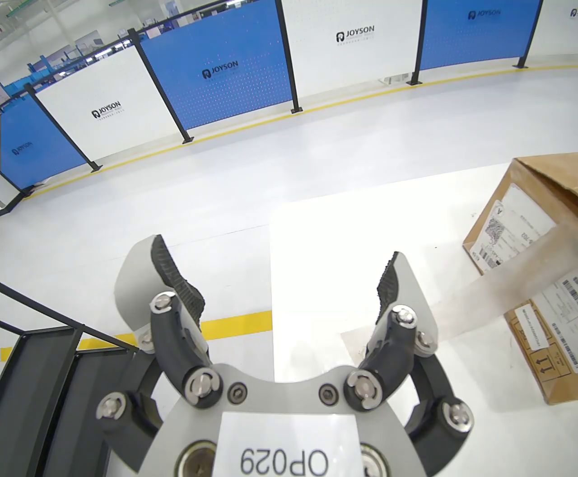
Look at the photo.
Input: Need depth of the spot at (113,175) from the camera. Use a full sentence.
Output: The camera sees the spot at (113,175) at a depth of 2.48 metres.
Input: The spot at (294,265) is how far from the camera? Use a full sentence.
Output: The spot at (294,265) appears at a camera distance of 0.43 metres.
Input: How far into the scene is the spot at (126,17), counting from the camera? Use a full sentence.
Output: Measured from the camera, the spot at (126,17) is 2.55 metres away.
